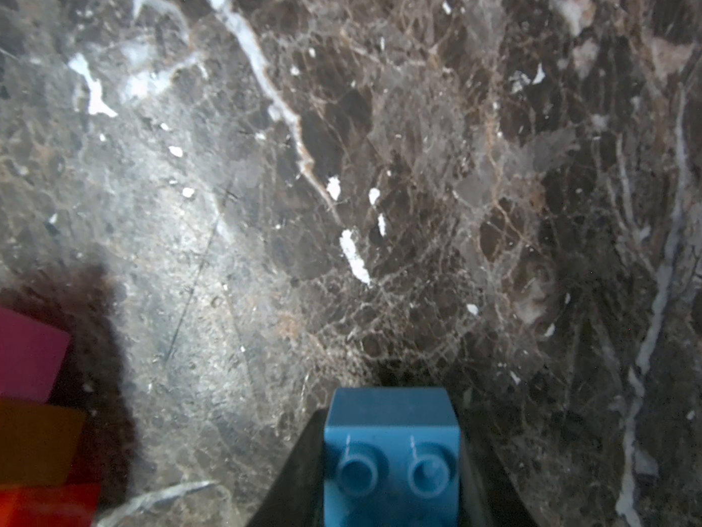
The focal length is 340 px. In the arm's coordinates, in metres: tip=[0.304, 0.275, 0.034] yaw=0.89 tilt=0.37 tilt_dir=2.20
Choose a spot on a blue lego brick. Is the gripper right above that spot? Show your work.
Blue lego brick: pixel (392, 431)
Spot straight below the gripper: (387, 426)
Error right in the image ≈ -0.001 m
Error up in the image ≈ 0.009 m
Image right, in the arm's axes = (cos(yaw), sin(yaw)) = (cos(0.89), sin(0.89)) = (0.629, 0.777)
Image up, in the arm's axes = (-sin(yaw), cos(yaw)) = (-0.777, 0.629)
Move = error right · image right + error up · image up = -0.001 · (0.629, 0.777) + 0.009 · (-0.777, 0.629) = (-0.008, 0.005) m
Target = tip + move = (0.304, 0.275) + (-0.008, 0.005) = (0.296, 0.280) m
Distance to move = √((-0.008)² + 0.005²) = 0.009 m
Lined up (within 0.02 m)? 0.009 < 0.02, so yes
